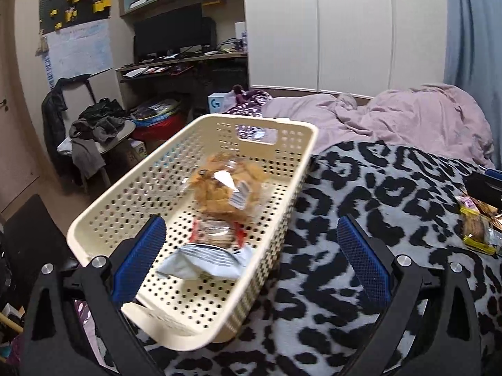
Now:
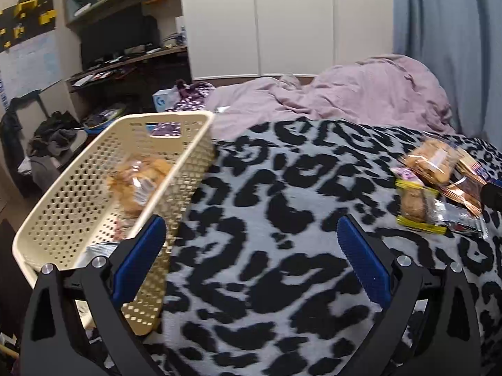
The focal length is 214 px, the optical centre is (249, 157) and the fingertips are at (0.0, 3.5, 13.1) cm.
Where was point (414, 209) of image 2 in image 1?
[475, 232]
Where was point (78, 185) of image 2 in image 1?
[156, 178]
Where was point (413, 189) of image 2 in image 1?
[474, 215]
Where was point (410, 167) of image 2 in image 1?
[469, 197]
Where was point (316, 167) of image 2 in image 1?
[399, 189]
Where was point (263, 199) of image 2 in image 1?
[362, 213]
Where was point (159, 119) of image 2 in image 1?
[249, 122]
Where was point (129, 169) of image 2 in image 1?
[223, 169]
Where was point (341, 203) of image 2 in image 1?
[422, 222]
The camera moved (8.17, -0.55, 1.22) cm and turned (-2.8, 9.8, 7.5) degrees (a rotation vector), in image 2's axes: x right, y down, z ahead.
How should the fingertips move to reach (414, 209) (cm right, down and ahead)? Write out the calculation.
Same point in image 1: (475, 232)
Lens distortion: too large to triangulate
Depth by eye ≈ 15.8 cm
Right of the camera ≈ 16.1 cm
Down from the camera ≈ 5.1 cm
From the fingertips = (right, down, depth) - fingertips = (16.1, 5.1, 15.8) - (0.0, 3.5, 13.1) = (16.1, 1.6, 2.7) cm
Between the fingers? no
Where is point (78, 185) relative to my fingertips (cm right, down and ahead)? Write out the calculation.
Same point in image 1: (156, 178)
Lens distortion: too large to triangulate
Depth by eye ≈ 23.3 cm
Right of the camera ≈ -24.8 cm
Down from the camera ≈ 4.1 cm
From the fingertips = (right, down, depth) - fingertips = (-24.8, 4.1, 23.3) - (0.0, 3.5, 13.1) = (-24.8, 0.6, 10.2) cm
Between the fingers? no
